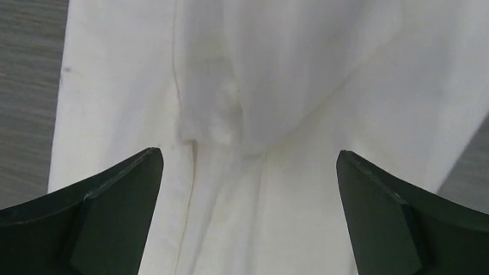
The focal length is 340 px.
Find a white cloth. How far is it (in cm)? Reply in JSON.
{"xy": [256, 44], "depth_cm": 19.0}
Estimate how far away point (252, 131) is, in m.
0.203
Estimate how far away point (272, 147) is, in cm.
20.3
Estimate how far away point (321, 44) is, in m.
0.183
